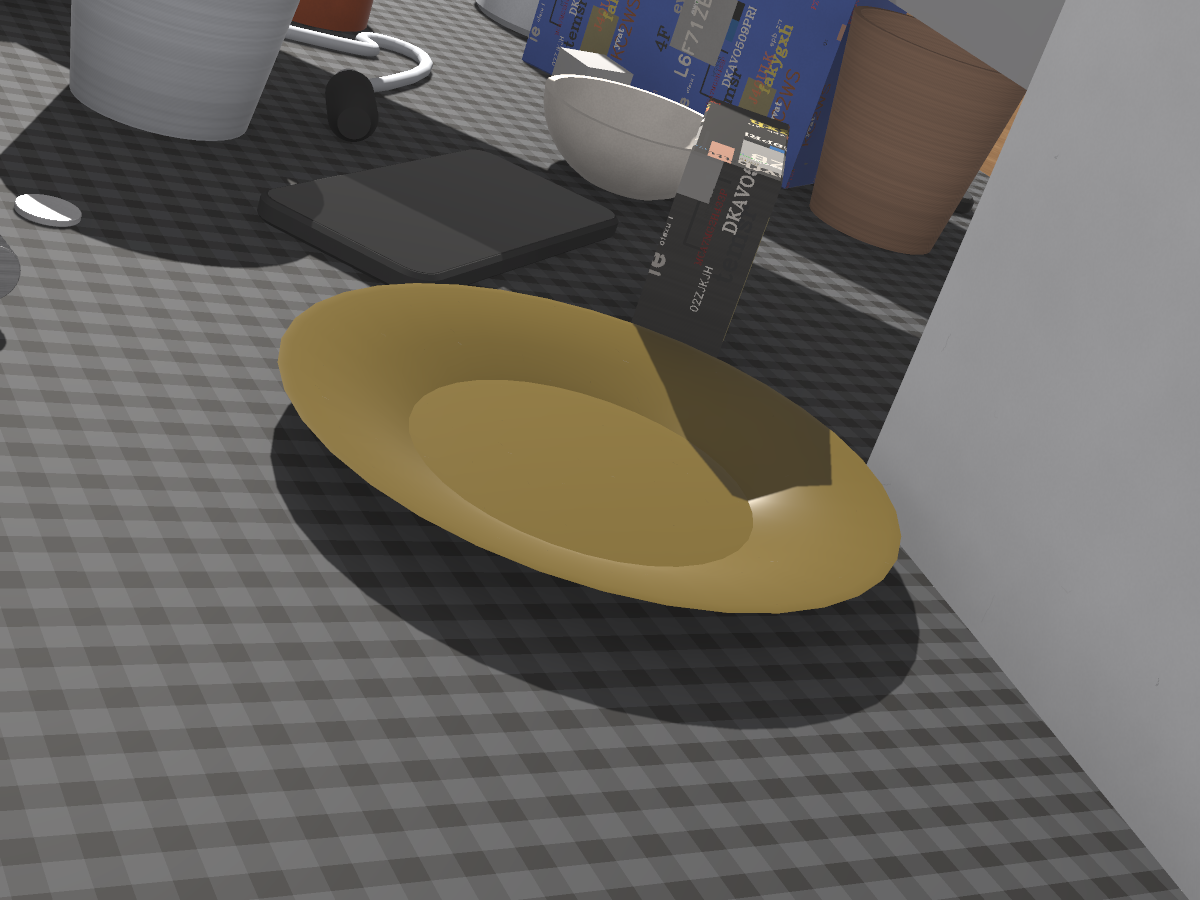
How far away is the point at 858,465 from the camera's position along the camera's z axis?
48.2 cm

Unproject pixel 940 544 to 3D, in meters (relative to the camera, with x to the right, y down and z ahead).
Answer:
(0.092, 0.026, 0.466)

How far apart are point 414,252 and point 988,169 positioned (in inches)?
132.66

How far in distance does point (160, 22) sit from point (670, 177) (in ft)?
0.68

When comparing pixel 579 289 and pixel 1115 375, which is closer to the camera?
pixel 1115 375

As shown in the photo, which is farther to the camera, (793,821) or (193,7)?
(193,7)

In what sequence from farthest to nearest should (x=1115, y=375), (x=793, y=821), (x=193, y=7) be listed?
(x=193, y=7)
(x=1115, y=375)
(x=793, y=821)

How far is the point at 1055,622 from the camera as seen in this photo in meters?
0.42

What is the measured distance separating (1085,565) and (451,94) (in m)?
0.43

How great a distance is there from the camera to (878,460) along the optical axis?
0.50 meters

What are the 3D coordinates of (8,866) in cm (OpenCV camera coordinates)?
(-9.3, 6.5, 27.0)

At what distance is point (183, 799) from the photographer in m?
0.30

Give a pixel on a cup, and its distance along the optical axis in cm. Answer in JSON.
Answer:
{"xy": [906, 131], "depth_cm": 72.4}

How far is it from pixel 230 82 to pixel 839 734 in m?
0.33

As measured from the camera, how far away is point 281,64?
0.71 meters

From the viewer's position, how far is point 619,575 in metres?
0.39

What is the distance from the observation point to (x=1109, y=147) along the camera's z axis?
423mm

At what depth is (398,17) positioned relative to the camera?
0.85m
